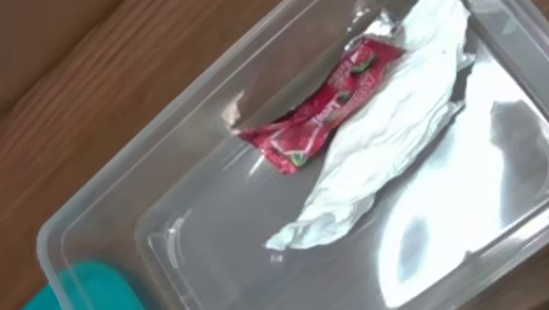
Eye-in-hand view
**Question:** depth from camera for the tub at <138, 270>
(Unit: mm)
**Answer:** 460 millimetres or so.

**Question:** Compute the depth difference, the surface at <20, 307> minus the surface at <411, 170>. (Unit: mm)
**Answer:** by 135 millimetres

**Question:** Along the viewing direction, how far away is the surface at <268, 133> (mm)?
**Answer:** The camera is 402 millimetres from the surface at <268, 133>.

**Question:** Compare the depth of the surface at <191, 258> and the surface at <105, 197>; which is closer to the camera?
**Answer:** Going with the surface at <105, 197>.

**Question:** How far is the surface at <63, 11> from where the picture was taken (mm)?
**Answer:** Depth: 486 millimetres.

